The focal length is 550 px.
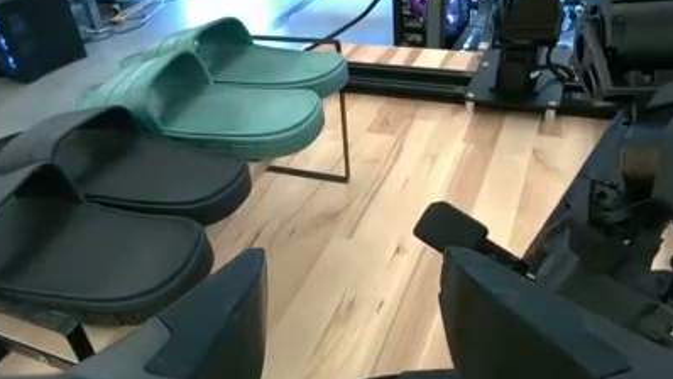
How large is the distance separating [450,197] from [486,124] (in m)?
0.178

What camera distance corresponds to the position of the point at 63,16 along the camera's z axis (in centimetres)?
328.2

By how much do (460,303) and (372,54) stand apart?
0.932m

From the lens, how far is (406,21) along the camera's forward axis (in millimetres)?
2692

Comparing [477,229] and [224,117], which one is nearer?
[477,229]

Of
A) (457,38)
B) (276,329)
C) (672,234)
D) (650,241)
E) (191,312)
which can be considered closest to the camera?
(191,312)

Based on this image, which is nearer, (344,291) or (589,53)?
(589,53)

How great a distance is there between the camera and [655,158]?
0.257m

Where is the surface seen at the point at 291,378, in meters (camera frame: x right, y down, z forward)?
(-0.038, 0.158, 0.460)

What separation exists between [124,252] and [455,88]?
0.625m

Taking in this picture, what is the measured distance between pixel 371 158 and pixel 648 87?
0.442 meters

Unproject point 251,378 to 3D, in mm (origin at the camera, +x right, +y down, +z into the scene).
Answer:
(-14, 31, 89)

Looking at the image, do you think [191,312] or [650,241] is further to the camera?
[650,241]

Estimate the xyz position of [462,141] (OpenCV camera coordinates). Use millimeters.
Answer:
(167, -65, 742)

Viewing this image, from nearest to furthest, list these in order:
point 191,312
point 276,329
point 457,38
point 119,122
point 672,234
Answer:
point 191,312 → point 119,122 → point 276,329 → point 672,234 → point 457,38

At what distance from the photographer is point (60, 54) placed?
3341mm

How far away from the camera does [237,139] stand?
44.9 cm

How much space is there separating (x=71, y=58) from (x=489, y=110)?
332.2 centimetres

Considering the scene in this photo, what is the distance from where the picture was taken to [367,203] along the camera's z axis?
0.647m

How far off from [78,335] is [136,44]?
11.721 ft

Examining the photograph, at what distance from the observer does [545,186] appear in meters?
0.649

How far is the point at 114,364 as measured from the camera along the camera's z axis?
60 mm

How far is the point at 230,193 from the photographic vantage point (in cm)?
38.9
